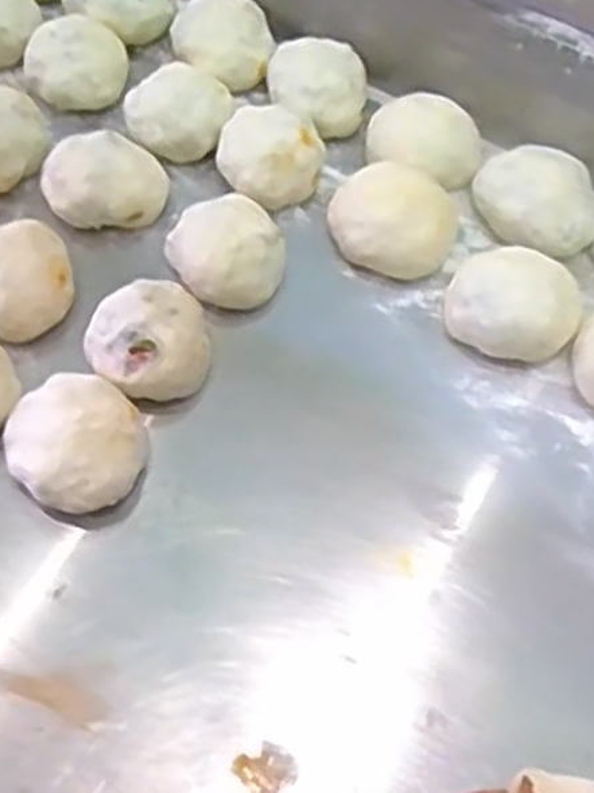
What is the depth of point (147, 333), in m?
0.571
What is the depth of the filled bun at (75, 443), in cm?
56.2
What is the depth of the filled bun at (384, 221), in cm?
66.2
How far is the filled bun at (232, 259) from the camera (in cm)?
64.2
